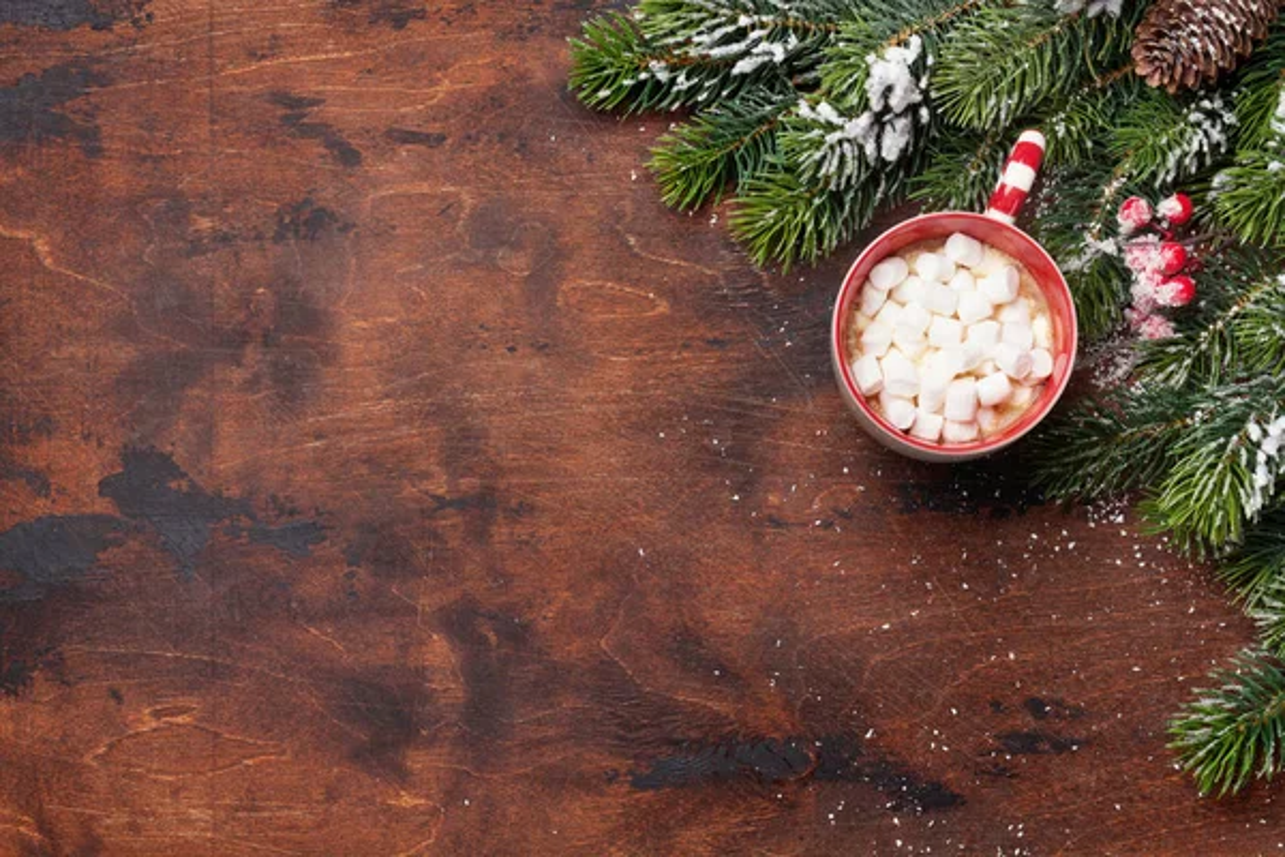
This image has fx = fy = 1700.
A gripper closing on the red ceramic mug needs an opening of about 0.082 m.
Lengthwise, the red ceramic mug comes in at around 0.121 m.
